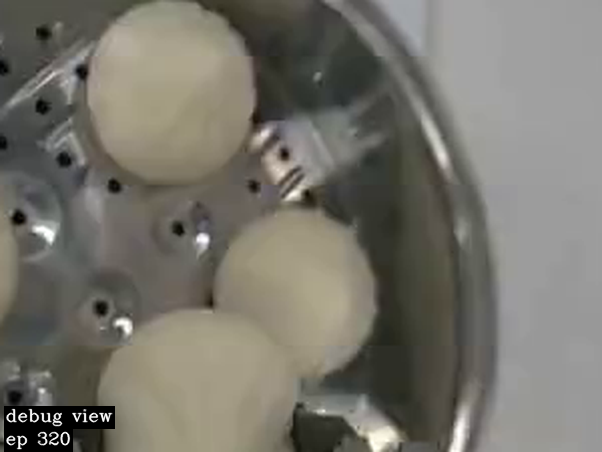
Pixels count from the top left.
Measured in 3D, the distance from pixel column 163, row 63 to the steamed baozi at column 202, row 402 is 5.3 inches.
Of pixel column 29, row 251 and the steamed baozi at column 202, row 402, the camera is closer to the steamed baozi at column 202, row 402.
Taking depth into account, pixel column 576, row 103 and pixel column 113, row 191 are 13.5 inches apart.
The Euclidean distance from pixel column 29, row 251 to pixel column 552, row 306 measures 13.1 inches.
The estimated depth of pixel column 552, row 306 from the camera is 17.6 inches.
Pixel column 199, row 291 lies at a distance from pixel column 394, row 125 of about 4.4 inches.
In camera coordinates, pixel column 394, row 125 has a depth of 11.8 inches.
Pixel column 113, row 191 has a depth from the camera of 10.9 inches.
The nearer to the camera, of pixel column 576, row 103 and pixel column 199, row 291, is pixel column 199, row 291.
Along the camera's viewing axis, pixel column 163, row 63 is 10.0 inches out.
